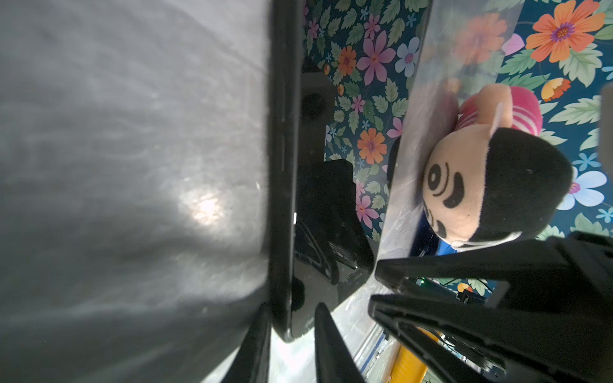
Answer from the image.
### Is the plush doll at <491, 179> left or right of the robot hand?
Right

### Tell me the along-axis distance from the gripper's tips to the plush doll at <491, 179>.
0.085 m

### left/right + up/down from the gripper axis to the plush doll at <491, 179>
Right: 0.151 m, up: 0.025 m

